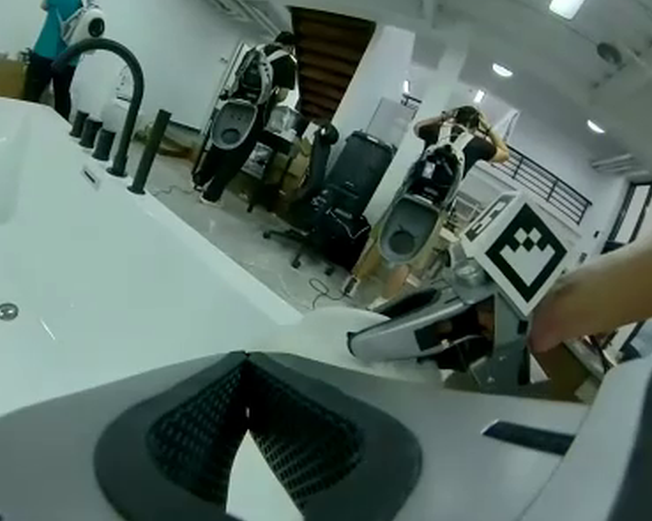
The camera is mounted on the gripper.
Tell me: the small round metal drain located at (4, 308) or point (108, 83), which is nearer the camera?
small round metal drain located at (4, 308)
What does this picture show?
A tilted wide-angle view from a gripper shows a white tub or basin with a black faucet, a hand-held device with a black-and-white marker at the right, and people wearing backpack-like gear in a white-walled room.
